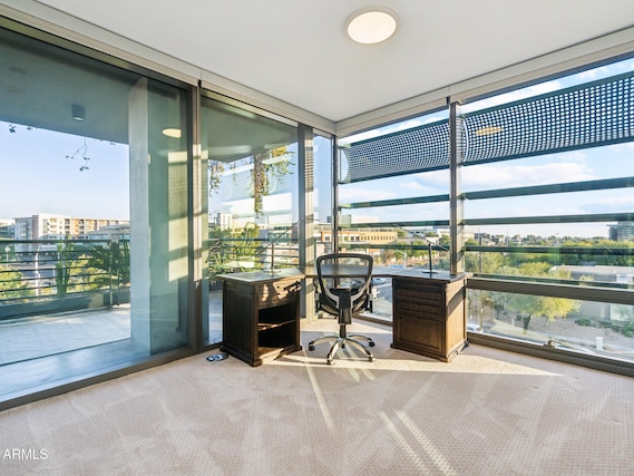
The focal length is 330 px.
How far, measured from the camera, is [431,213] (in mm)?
3923

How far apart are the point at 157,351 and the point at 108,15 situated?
9.09 ft

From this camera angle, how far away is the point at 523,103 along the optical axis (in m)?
3.21

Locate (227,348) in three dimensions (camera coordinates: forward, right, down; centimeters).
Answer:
(333, -88, 109)

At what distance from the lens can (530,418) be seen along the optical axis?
6.86 ft

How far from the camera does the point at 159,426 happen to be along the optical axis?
2075mm

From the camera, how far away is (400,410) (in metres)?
2.21

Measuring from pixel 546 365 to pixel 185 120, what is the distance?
4.07 m

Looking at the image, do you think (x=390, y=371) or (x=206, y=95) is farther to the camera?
(x=206, y=95)

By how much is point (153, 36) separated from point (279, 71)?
1.10m

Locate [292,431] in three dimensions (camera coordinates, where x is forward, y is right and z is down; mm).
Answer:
(1997, -145, 1159)

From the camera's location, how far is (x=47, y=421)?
7.05 feet

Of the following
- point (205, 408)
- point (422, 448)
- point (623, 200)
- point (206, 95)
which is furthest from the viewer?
point (206, 95)

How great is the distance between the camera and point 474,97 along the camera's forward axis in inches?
137

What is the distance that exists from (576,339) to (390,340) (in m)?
1.71

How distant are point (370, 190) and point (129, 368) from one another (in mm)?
3380

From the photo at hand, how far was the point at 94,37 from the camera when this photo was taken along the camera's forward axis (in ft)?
8.54

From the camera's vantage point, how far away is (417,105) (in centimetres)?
382

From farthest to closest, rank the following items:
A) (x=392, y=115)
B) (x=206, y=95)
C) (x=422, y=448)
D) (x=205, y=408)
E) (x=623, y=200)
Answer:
(x=392, y=115)
(x=206, y=95)
(x=623, y=200)
(x=205, y=408)
(x=422, y=448)

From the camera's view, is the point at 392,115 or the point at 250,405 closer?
the point at 250,405

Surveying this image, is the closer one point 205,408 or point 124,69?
point 205,408

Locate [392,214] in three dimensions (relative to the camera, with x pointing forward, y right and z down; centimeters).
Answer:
(435, 100, -31)

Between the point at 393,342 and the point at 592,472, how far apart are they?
191cm
